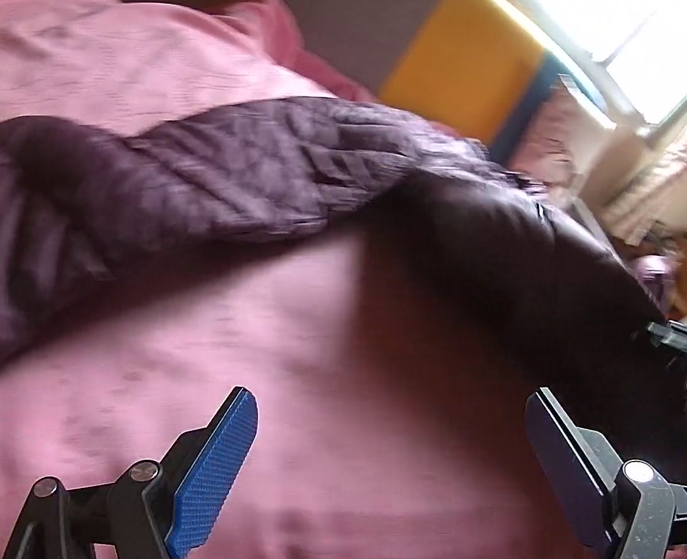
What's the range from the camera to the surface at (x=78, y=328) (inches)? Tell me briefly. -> In camera coordinates, the surface at (x=78, y=328) has a depth of 5.4 in.
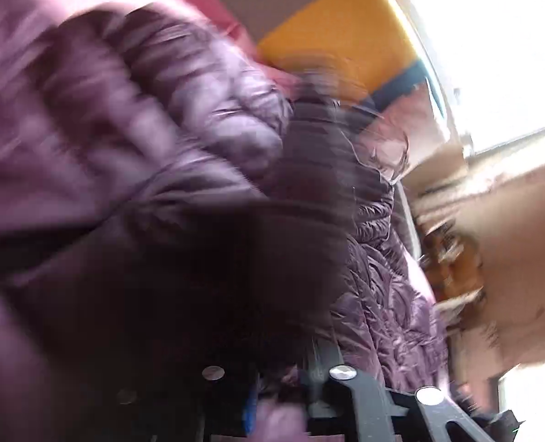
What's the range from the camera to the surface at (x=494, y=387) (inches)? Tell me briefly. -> In camera coordinates, the surface at (x=494, y=387) has a depth of 74.8 in.
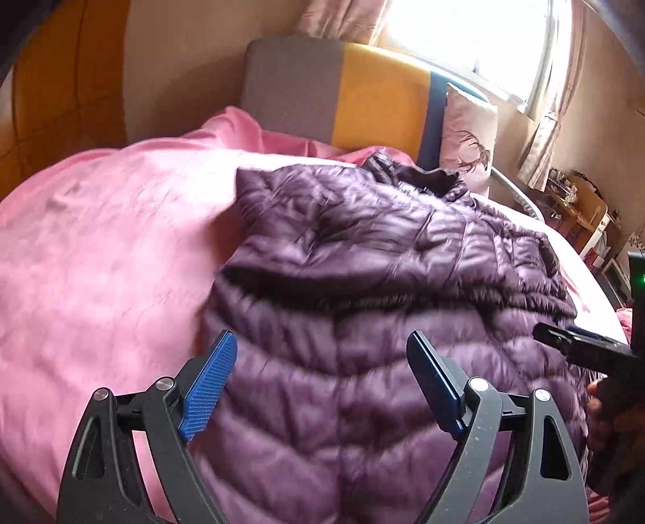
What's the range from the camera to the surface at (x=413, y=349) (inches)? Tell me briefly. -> In camera coordinates, the surface at (x=413, y=349) has a depth of 4.0 in.
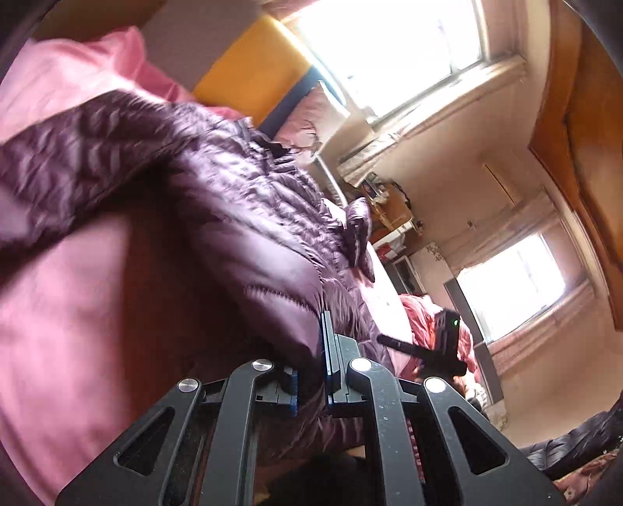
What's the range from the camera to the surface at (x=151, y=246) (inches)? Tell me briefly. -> In camera coordinates, the surface at (x=151, y=246) has a depth of 7.5 in.
